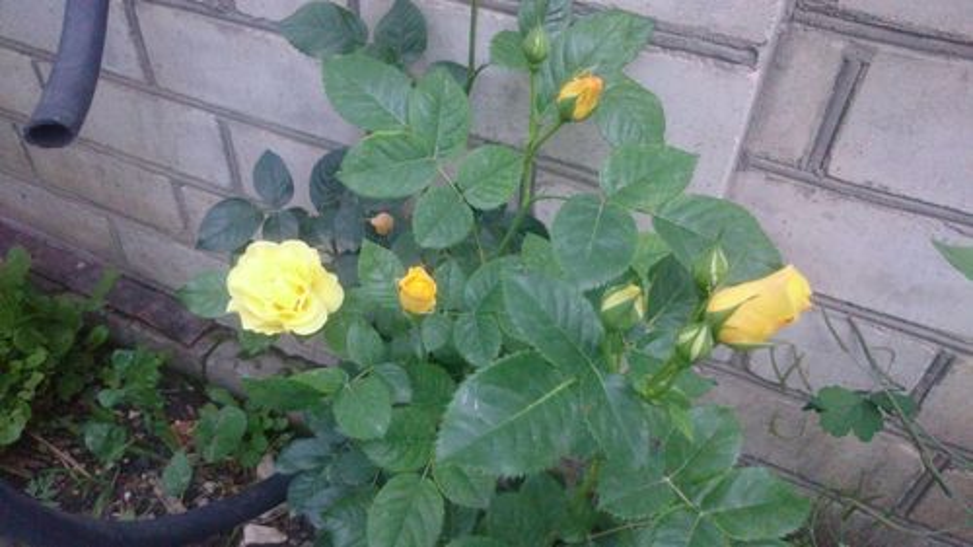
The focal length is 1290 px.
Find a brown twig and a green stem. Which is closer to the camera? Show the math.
Brown twig: pixel (63, 456), depth ~ 112.4 cm
Green stem: pixel (526, 183), depth ~ 77.6 cm
Depths: 77.6 < 112.4
Closer to the camera: green stem
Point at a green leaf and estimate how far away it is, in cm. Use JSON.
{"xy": [510, 417], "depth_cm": 60.3}
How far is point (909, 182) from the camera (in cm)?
81.4
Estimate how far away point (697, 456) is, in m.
0.702
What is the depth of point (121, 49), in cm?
100.2
